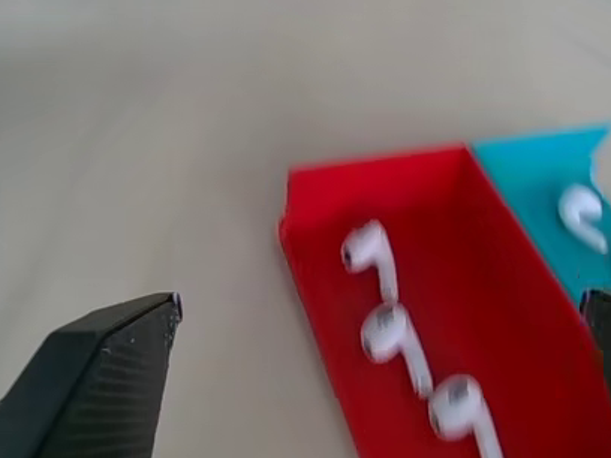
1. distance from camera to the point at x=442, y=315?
Maybe 219 mm.
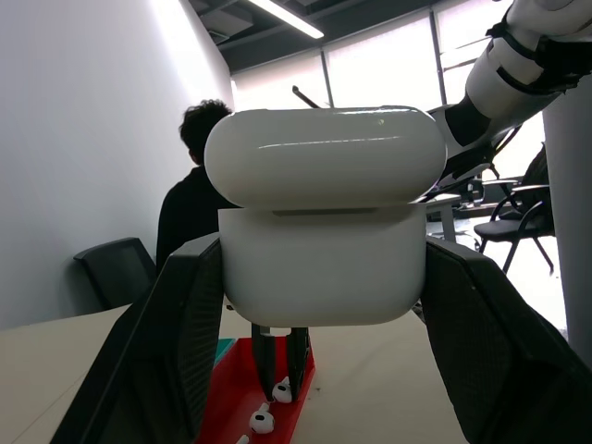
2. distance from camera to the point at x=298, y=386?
Maybe 285 mm.
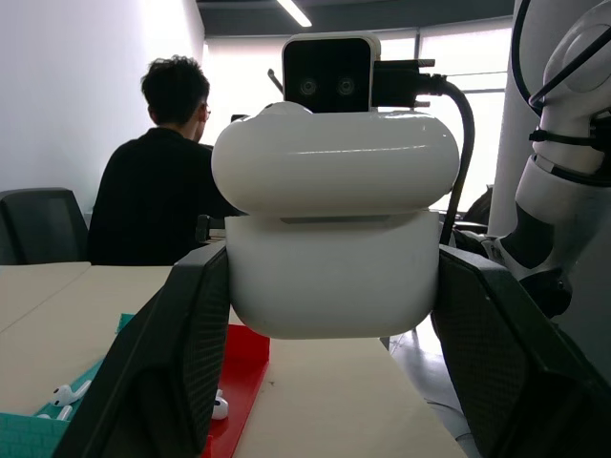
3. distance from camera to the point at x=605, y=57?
Maybe 243 mm.
